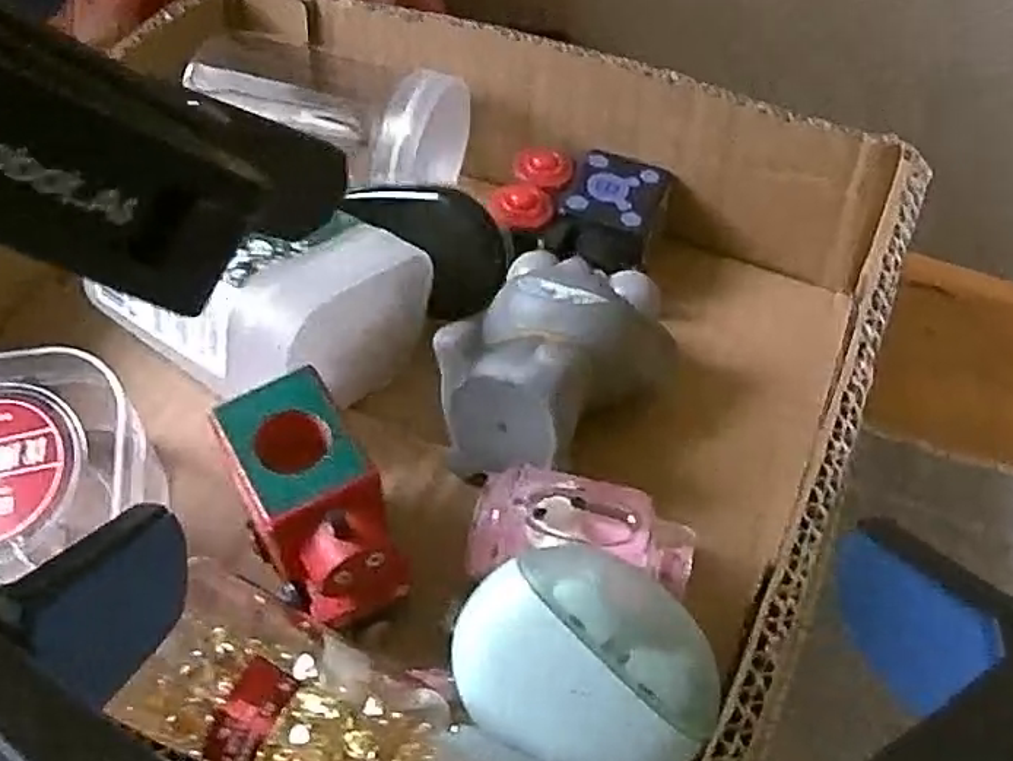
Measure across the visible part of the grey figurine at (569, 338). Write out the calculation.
Physical size ~ 6.9 cm
Endpoints: (449, 444), (642, 274)
Size in the image = sqrt((642 - 449)**2 + (444 - 274)**2) = 257 px
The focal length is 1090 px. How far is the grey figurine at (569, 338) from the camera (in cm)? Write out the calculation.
Depth = focal length * physical size / size in the image = 1090 * 6.9 / 257 = 29.3 cm
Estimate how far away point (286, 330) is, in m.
0.264
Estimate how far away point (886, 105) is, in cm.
87.0
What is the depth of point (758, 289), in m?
0.352
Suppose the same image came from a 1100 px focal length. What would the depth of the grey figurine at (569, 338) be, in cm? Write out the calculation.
Depth = focal length * physical size / size in the image = 1100 * 6.9 / 257 = 29.5 cm
